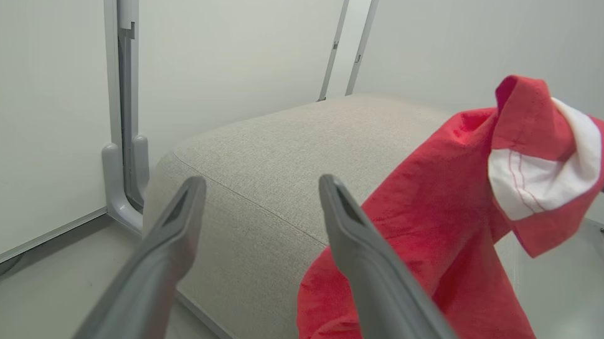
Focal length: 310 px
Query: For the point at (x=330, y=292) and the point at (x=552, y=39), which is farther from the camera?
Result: The point at (x=552, y=39).
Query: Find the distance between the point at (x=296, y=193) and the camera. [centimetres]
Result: 40.8 centimetres.
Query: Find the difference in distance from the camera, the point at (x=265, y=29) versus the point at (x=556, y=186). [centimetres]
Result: 78.8 centimetres.
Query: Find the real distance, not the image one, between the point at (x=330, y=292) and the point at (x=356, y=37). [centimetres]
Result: 126.6 centimetres.
